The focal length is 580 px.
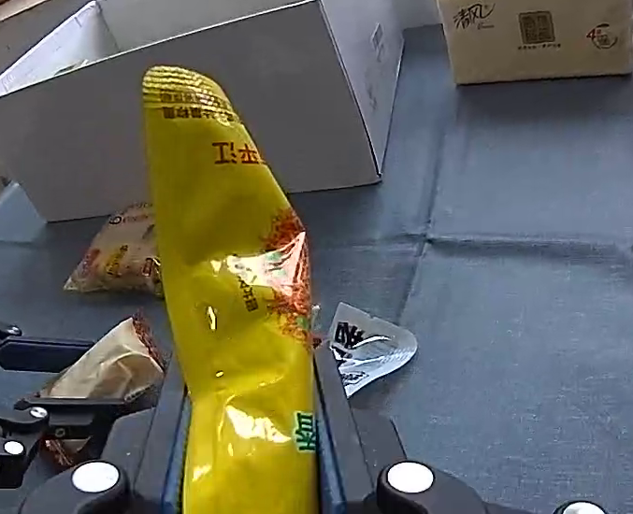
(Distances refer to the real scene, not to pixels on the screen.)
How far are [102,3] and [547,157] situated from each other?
445mm

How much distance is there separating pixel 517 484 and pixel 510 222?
14.2cm

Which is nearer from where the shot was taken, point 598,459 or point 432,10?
point 598,459

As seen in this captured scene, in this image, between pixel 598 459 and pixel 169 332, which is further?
pixel 169 332

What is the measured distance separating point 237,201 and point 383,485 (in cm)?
6.0

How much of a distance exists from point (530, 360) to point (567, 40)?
23.3cm

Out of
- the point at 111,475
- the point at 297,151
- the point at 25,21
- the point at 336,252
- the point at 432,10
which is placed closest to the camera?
the point at 111,475

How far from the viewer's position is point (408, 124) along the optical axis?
385 mm

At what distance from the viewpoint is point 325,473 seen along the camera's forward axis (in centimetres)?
8.7

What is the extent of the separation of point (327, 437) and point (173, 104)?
0.224ft

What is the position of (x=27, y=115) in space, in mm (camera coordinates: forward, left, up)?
(362, 203, 100)

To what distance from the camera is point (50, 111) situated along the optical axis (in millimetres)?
355

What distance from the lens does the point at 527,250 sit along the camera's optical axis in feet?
0.89

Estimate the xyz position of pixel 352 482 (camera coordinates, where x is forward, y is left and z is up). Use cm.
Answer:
(8.2, -0.6, -3.4)

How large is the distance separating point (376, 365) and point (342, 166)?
0.463 feet

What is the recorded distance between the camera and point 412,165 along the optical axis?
35.1cm

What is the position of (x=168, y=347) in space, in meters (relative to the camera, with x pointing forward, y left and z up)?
(0.300, 0.079, -0.049)

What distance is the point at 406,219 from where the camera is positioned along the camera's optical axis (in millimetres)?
317

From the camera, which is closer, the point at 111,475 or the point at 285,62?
the point at 111,475

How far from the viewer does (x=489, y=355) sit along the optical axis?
0.779 feet

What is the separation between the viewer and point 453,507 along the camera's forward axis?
0.07 m

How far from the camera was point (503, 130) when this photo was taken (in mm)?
348

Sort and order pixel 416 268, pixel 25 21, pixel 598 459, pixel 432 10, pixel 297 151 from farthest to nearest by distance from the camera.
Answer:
1. pixel 25 21
2. pixel 432 10
3. pixel 297 151
4. pixel 416 268
5. pixel 598 459
